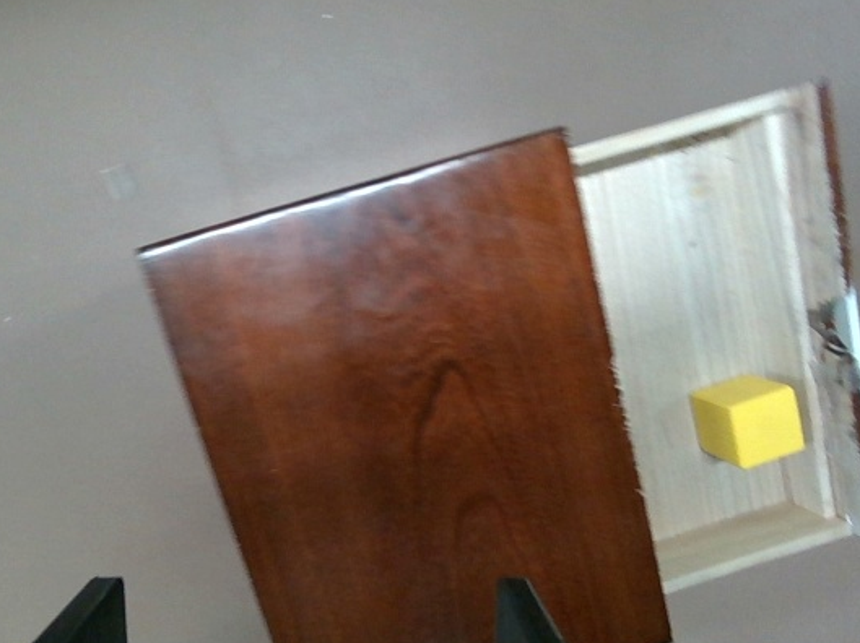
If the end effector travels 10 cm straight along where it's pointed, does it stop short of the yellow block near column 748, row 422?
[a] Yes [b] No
[a]
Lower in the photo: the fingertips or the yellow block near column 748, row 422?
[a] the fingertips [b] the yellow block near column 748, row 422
[a]
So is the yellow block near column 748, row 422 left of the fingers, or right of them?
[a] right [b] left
[a]
